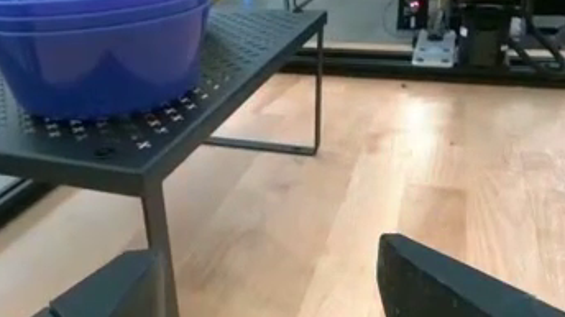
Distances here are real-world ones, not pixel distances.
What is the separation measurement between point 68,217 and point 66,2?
0.840 ft

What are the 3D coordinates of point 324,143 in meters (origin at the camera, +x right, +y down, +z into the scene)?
(0.040, -0.015, 0.540)

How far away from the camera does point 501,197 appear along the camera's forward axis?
1.446 ft

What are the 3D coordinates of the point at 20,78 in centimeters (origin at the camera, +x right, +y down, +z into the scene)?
(-11.9, -3.7, 22.9)

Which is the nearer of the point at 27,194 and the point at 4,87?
the point at 4,87

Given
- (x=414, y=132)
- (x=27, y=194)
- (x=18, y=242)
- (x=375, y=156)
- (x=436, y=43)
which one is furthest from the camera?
(x=436, y=43)

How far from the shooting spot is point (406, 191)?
1.486 feet

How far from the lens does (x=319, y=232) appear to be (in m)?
0.398

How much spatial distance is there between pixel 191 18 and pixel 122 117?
58 mm

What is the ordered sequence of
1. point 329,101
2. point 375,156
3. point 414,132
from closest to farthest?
point 375,156, point 414,132, point 329,101

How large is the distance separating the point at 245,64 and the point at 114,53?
11.8 centimetres

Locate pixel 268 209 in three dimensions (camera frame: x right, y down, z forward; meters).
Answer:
(-0.013, 0.041, 0.427)

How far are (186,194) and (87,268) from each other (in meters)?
0.116

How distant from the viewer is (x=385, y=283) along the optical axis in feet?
0.345

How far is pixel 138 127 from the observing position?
240mm

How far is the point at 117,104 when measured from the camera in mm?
244

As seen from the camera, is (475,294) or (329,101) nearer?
(475,294)

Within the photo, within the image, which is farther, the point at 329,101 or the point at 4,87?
the point at 329,101

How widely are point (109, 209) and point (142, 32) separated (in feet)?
0.775

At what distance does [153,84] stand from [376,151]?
0.309m

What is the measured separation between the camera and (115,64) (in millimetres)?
230

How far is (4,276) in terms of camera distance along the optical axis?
0.351 meters

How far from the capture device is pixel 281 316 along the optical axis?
0.318 meters
